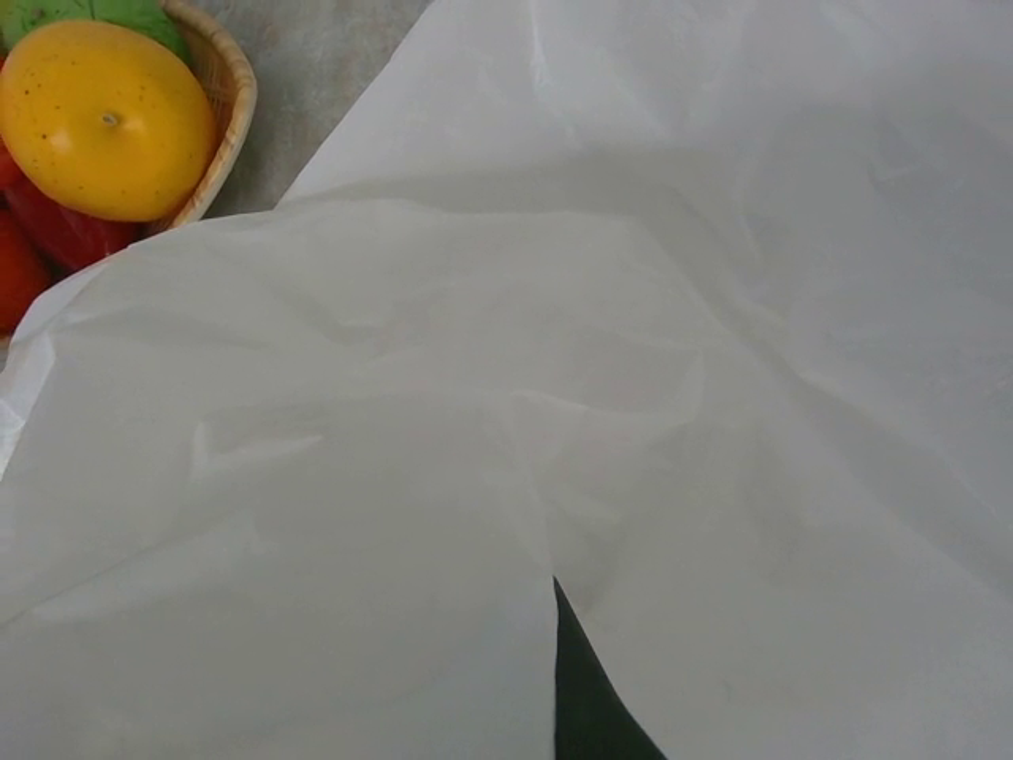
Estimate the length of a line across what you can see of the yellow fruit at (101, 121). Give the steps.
Real size ~ 7.5 cm
Edge pixels: (61, 203), (145, 36)
Size in pixels = sqrt((145 - 61)**2 + (203 - 36)**2) = 187 px
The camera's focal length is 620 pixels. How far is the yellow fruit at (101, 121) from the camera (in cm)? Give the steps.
Distance from the camera = focal length * real size / size in pixels = 620 * 7.5 / 187 = 24.9 cm
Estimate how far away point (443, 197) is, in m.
0.212
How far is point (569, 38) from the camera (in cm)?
20.9
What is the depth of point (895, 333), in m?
0.193
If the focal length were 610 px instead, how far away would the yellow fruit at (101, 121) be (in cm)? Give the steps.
Distance from the camera = focal length * real size / size in pixels = 610 * 7.5 / 187 = 24.5 cm
